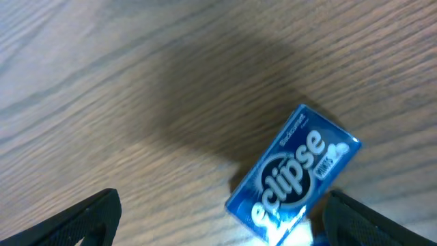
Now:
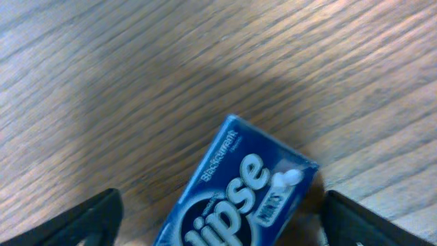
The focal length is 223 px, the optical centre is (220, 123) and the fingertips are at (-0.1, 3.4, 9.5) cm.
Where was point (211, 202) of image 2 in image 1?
[284, 159]
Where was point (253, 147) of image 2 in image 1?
[316, 126]
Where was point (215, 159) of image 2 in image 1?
[289, 132]
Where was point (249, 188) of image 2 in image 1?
[311, 152]
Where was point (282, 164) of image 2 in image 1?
[335, 139]
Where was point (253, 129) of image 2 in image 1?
[317, 114]
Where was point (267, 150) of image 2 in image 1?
[325, 129]
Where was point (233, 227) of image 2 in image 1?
[297, 176]
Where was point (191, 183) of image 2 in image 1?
[272, 146]
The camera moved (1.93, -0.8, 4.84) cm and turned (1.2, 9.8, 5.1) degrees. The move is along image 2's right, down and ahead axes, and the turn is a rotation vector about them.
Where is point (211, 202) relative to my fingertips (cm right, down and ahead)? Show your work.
Match in image 1: (284, 159)
Lens distortion: small
Without the rotation = (284, 159) rotated by (-1.2, -9.8, -5.1) degrees = (247, 158)
Disparity in y = 158 − 202 = -44 px
Pixels from centre = 158 − 123 = 35 px
Depth = (focal length × move down − pixels from centre × move ahead) / disparity = (223 × (-0.8) − 35 × 4.84) / (-44) = (-178.4 − 169.4) / (-44) = -347.8 / (-44) = 7.9 cm
Right of the camera = (x − centre x) × depth / focal length = (211 − 220) × 7.9 / 223 = -0.3 cm
Down from the camera = (y − centre y) × depth / focal length = (202 − 123) × 7.9 / 223 = 2.8 cm
From the fingertips = (right, down, depth) − fingertips = (-0.3, 2.8, 7.9) − (-0.1, 3.4, 9.5) = (-0.2, -0.6, -1.6) cm
If I closed now, would that point be between the fingertips? maybe
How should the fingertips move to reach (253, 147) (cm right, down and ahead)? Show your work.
Match in image 1: (316, 126)
Lens distortion: small
Without the rotation = (316, 126) rotated by (-1.2, -9.8, -5.1) degrees = (274, 124)
Disparity in y = 124 − 147 = -23 px
Pixels from centre = 124 − 123 = 1 px
Depth = (focal length × move down − pixels from centre × move ahead) / disparity = (223 × (-0.8) − 1 × 4.84) / (-23) = (-178.4 − 4.84) / (-23) = -183.24 / (-23) = 8.0 cm
Right of the camera = (x − centre x) × depth / focal length = (253 − 220) × 8.0 / 223 = 1.2 cm
Down from the camera = (y − centre y) × depth / focal length = (147 − 123) × 8.0 / 223 = 0.9 cm
From the fingertips = (right, down, depth) − fingertips = (1.2, 0.9, 8.0) − (-0.1, 3.4, 9.5) = (1.3, -2.5, -1.5) cm
If I closed now, would that point be between the fingertips? no
